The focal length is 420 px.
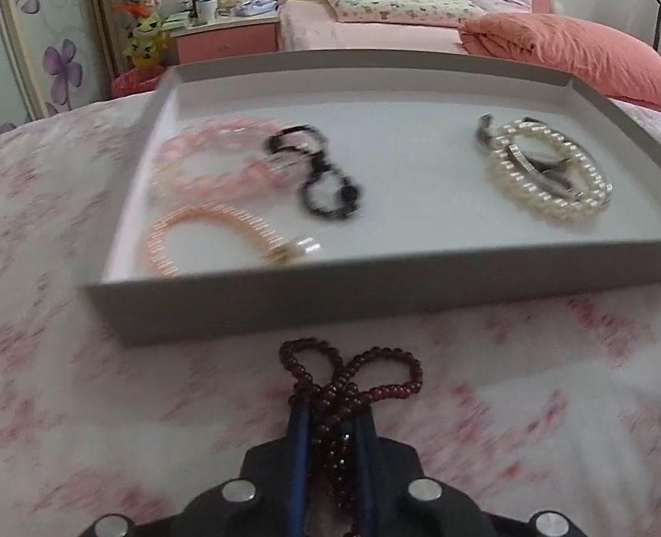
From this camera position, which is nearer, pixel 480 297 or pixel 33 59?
pixel 480 297

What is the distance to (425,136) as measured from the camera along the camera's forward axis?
0.243 m

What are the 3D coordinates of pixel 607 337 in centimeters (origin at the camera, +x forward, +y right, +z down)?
(14.5, 11.7, 2.6)

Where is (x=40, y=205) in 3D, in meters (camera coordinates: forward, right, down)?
(0.205, -0.174, -0.042)

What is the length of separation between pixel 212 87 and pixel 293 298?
0.663 feet

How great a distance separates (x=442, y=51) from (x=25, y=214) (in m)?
1.398

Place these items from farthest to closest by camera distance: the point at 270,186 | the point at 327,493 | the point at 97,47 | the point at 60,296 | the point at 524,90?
the point at 97,47
the point at 524,90
the point at 270,186
the point at 60,296
the point at 327,493

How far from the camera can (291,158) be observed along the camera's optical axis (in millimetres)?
202

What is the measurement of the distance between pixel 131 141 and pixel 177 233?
0.058 metres

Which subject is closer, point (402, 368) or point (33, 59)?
point (402, 368)

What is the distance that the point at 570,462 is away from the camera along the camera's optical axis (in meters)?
0.111

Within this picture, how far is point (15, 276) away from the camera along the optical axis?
166 millimetres

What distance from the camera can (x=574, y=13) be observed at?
1.901 metres

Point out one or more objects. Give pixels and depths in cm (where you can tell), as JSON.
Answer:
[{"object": "grey tray", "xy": [400, 303], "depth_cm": 14.3}, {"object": "dark red bead necklace", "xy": [356, 374]}, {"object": "black bead bracelet", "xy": [319, 174]}]

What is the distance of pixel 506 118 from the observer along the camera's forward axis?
271 mm

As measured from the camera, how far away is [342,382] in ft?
0.428

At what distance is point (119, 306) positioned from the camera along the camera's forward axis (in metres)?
0.123

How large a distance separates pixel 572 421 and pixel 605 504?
0.034 m
